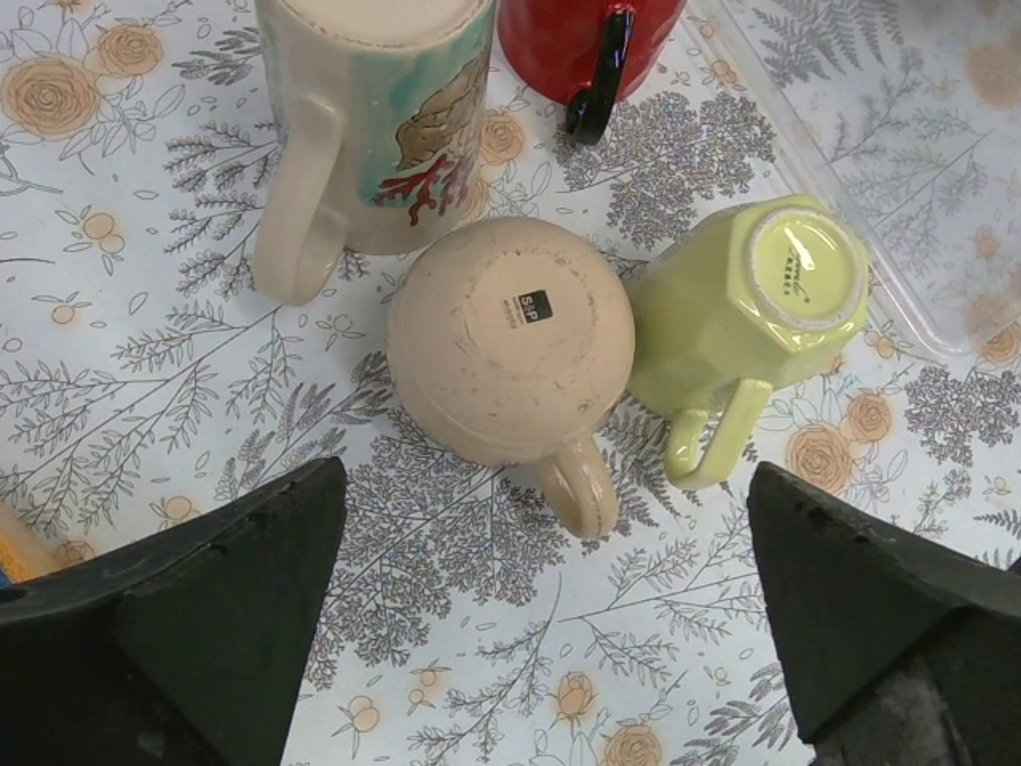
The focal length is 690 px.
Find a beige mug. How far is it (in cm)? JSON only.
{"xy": [509, 342], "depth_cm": 24.3}
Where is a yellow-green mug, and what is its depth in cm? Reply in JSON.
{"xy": [750, 304], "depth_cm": 24.4}
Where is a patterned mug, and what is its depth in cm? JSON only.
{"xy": [383, 128], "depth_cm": 23.2}
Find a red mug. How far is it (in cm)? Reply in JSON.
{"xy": [575, 40], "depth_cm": 32.0}
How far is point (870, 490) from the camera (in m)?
0.37
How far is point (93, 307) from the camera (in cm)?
29.6
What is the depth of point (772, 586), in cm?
13.3
